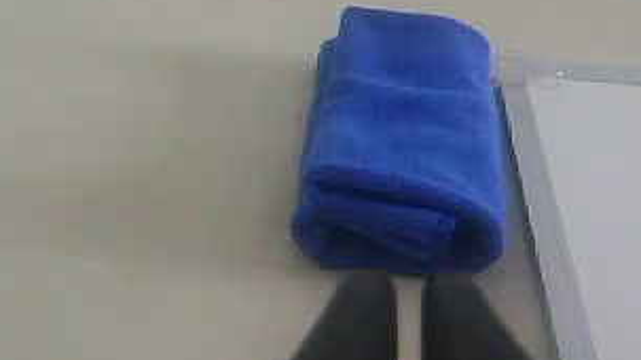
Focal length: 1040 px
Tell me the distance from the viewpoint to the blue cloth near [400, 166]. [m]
0.395 m, roughly.

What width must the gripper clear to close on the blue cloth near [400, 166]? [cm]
About 8.3 cm.

